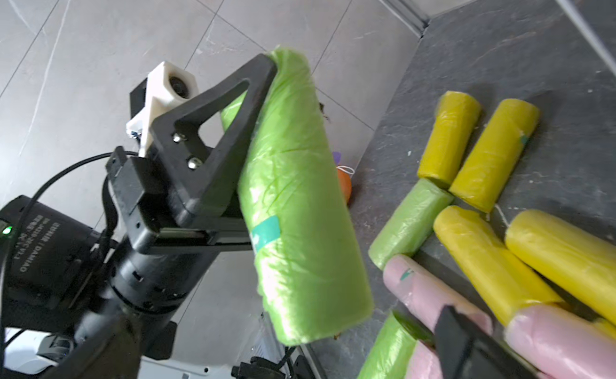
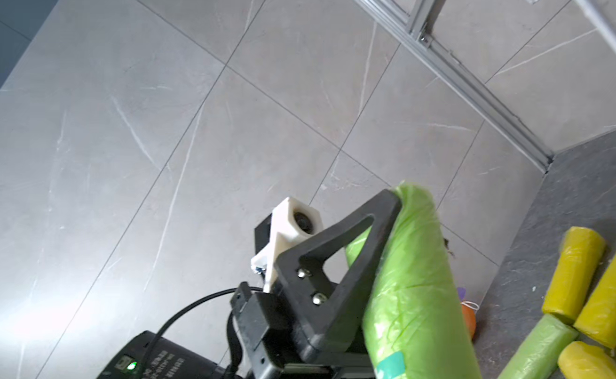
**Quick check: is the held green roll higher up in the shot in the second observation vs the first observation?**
no

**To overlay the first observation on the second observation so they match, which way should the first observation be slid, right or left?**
right

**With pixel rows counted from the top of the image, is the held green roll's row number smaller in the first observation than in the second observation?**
yes

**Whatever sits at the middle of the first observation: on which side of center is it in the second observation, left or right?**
right

